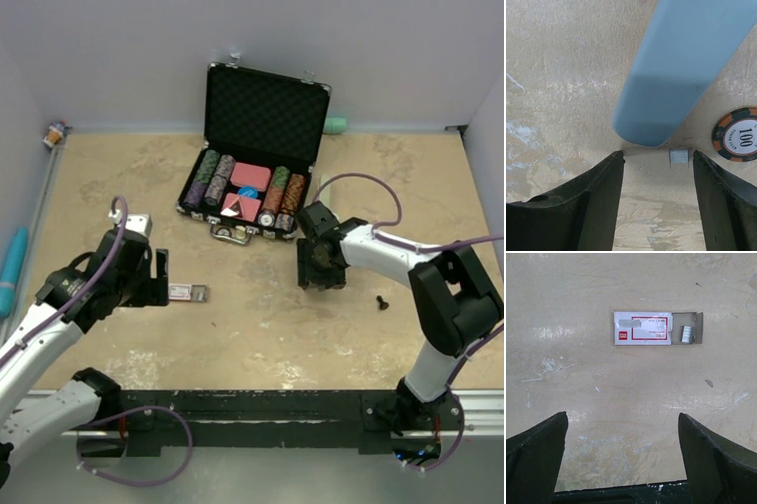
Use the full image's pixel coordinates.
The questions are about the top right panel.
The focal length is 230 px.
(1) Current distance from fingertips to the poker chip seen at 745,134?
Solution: approximately 6.0 centimeters
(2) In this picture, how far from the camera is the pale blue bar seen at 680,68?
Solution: approximately 7.5 centimeters
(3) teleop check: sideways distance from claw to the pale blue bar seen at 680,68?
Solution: right by 0.9 centimeters
